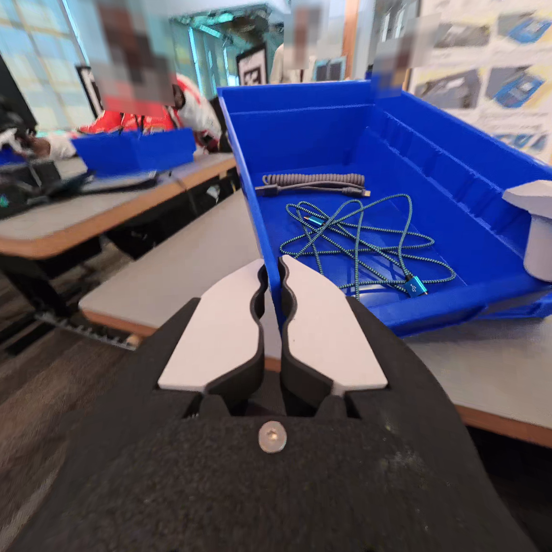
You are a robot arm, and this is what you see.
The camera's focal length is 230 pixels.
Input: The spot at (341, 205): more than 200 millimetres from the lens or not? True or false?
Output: true
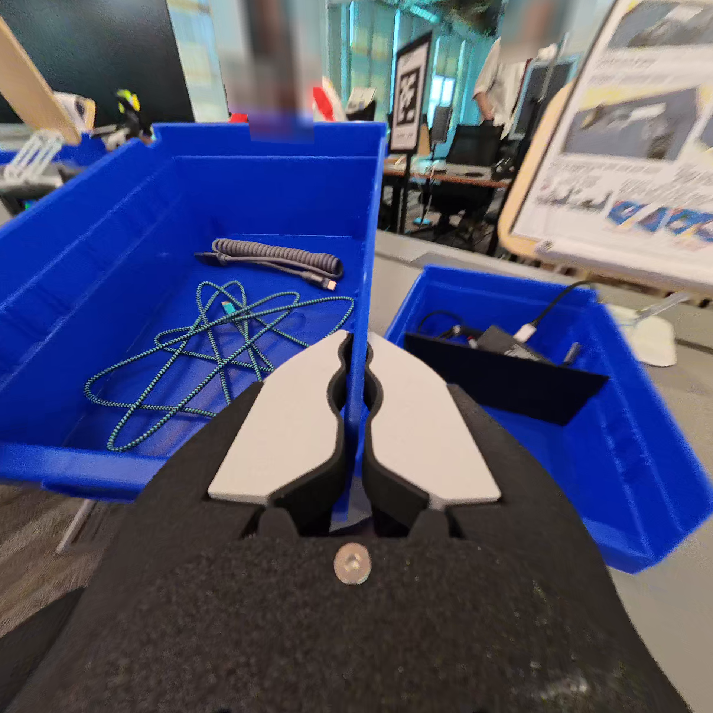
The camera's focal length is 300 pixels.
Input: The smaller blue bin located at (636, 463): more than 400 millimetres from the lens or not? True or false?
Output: false
